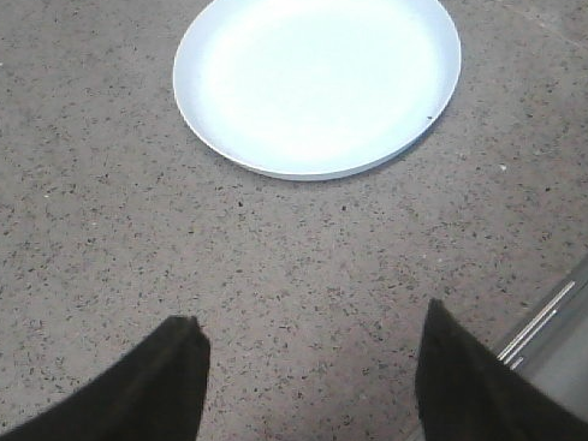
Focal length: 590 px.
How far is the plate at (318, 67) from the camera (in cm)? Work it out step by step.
Real size: about 18.1 cm
Opposite edges: (173, 71), (458, 71)
Size in pixels = 458 - 173 = 285 px
Depth = focal length * real size / size in pixels = 590 * 18.1 / 285 = 37.5 cm
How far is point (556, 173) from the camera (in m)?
0.336
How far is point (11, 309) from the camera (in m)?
0.330
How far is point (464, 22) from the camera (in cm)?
40.2
